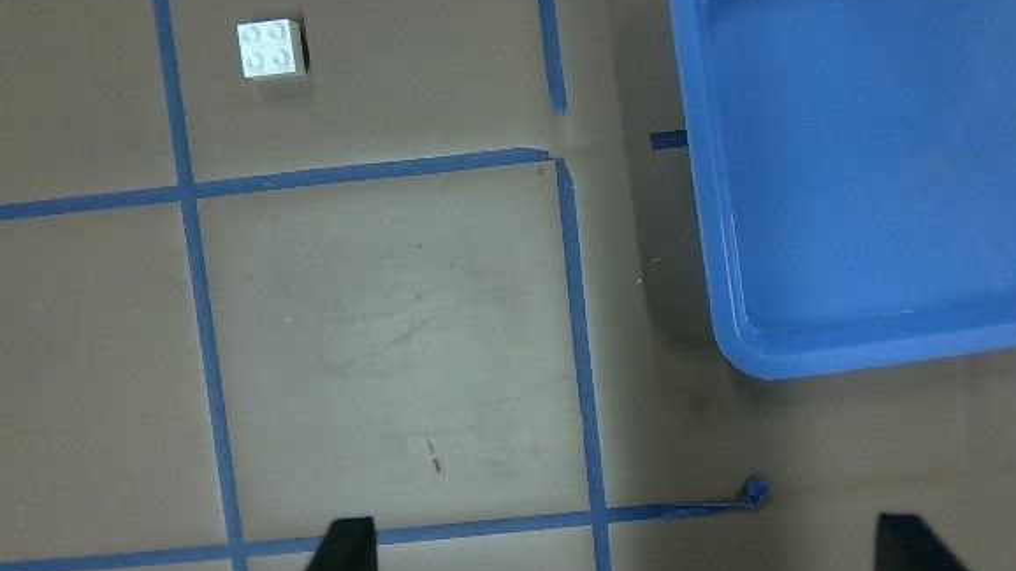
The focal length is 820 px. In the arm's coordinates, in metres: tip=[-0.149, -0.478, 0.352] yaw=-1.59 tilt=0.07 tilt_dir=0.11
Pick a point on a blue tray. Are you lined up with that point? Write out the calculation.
Blue tray: pixel (904, 71)
Going straight down, the gripper lands at: (596, 295)
Offset right in the image ~ 0.194 m
Offset up in the image ~ 0.139 m
Image right, in the arm's axes = (cos(yaw), sin(yaw)) = (cos(-1.59), sin(-1.59)) = (-0.019, -1.000)
Image up, in the arm's axes = (-sin(yaw), cos(yaw)) = (1.000, -0.019)
Move = offset right * image right + offset up * image up = 0.194 * (-0.019, -1.000) + 0.139 * (1.000, -0.019) = (0.135, -0.197) m
New position = tip + move = (-0.149, -0.478) + (0.135, -0.197) = (-0.014, -0.675) m
Length of the move = sqrt(0.135**2 + (-0.197)**2) = 0.239 m
Lined up (within 0.02 m)? 0.239 >= 0.02, so no
